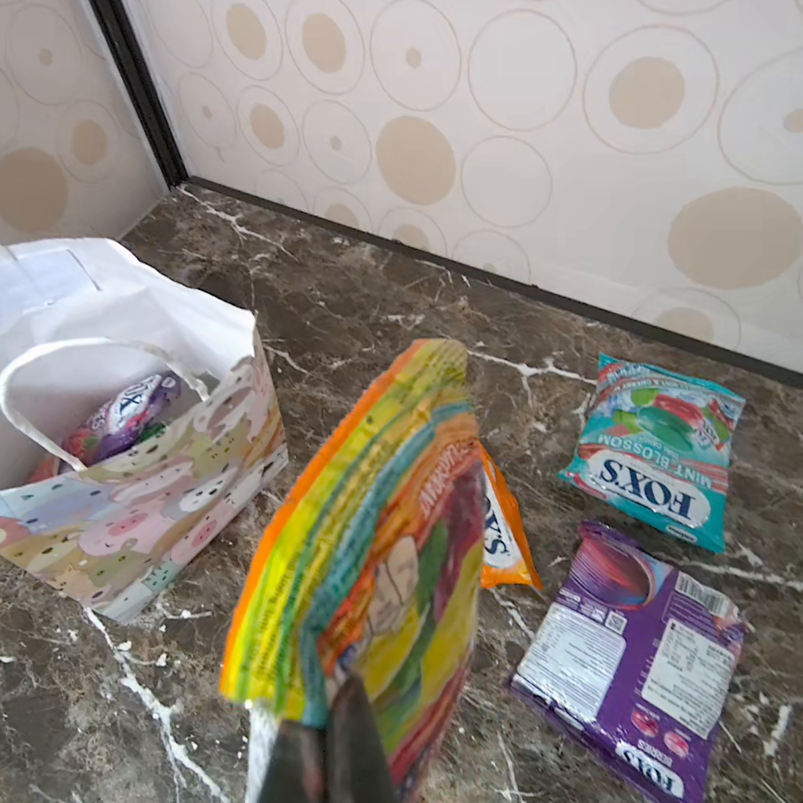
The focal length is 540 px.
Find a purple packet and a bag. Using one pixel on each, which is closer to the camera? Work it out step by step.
Purple packet: pixel (628, 663), depth ≈ 38.7 cm
Bag: pixel (362, 587), depth ≈ 9.6 cm
Compare the depths: 9.6 < 38.7
Answer: bag
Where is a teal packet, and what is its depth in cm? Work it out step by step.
Location: (655, 444)
Opposite edges: (638, 520), (688, 376)
Size in pixels = sqrt((688 - 638)^2 + (520 - 376)^2) = 152 px
Physical size ≈ 14.0 cm
Depth = focal length * physical size / size in pixels = 540 * 14.0 / 152 = 49.7 cm
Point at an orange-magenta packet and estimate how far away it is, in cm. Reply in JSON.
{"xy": [506, 550], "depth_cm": 45.1}
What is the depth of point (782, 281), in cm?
50.6
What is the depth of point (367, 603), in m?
0.096
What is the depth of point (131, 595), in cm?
45.7
